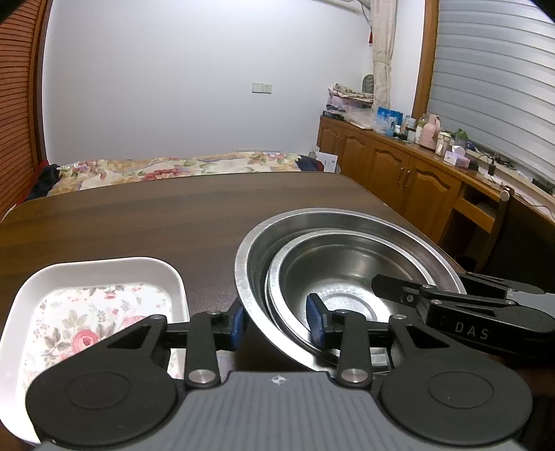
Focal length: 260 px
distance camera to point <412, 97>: 1638 mm.
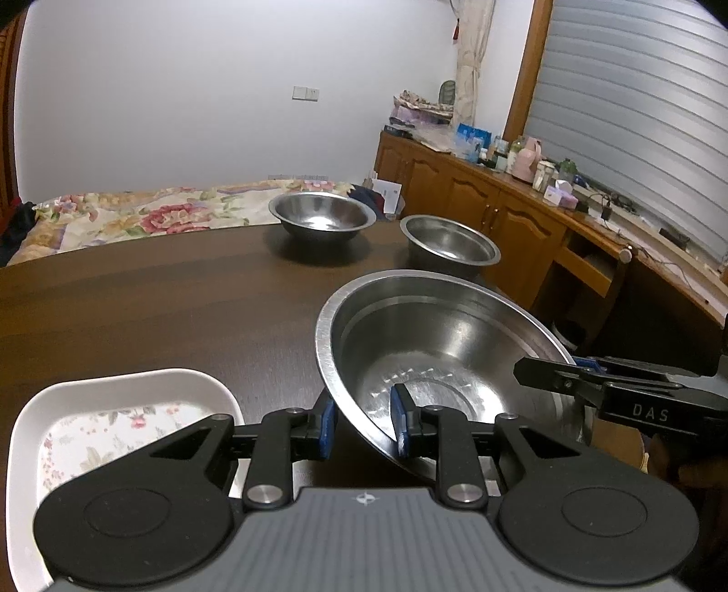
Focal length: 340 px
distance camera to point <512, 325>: 235 mm.
